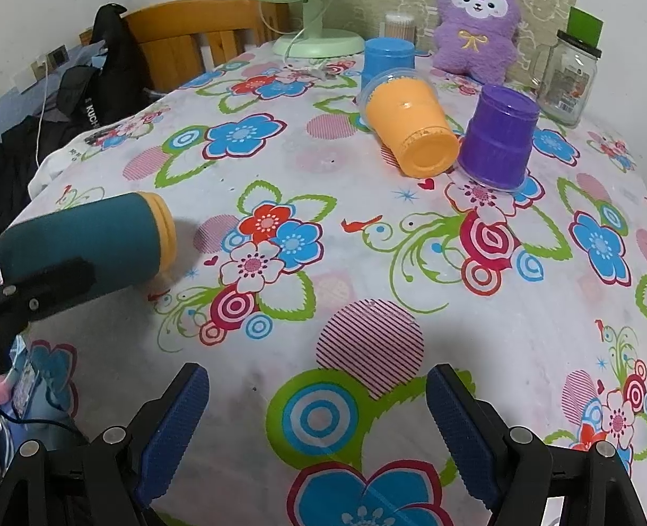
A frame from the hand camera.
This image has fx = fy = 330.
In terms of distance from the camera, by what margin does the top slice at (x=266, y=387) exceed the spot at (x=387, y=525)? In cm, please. no top slice visible
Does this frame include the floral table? yes
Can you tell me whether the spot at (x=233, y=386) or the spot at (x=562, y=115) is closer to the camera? the spot at (x=233, y=386)
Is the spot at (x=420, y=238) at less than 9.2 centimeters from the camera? no
